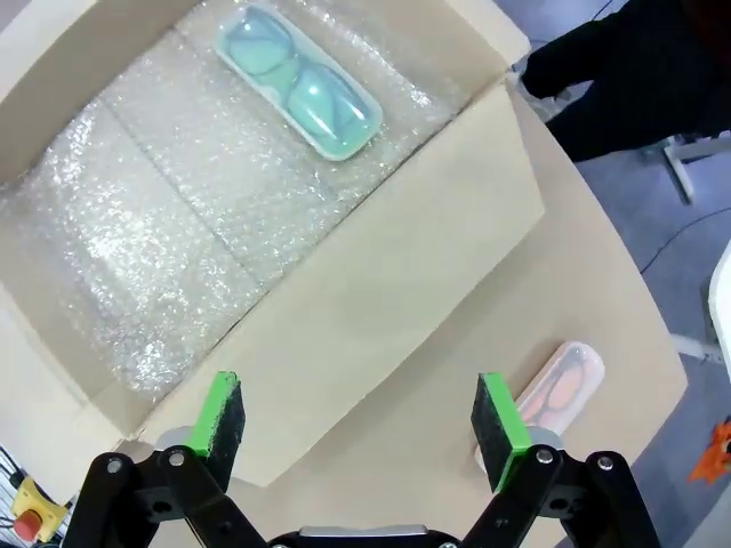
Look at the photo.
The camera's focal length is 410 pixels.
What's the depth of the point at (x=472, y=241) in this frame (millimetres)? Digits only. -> 303
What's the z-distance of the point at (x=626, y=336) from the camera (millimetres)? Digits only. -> 401
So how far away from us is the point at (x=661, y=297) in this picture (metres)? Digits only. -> 1.426
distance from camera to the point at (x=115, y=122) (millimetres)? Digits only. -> 293
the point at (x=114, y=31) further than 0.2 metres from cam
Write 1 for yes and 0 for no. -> 1
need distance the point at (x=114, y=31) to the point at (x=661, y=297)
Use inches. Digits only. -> 74.2
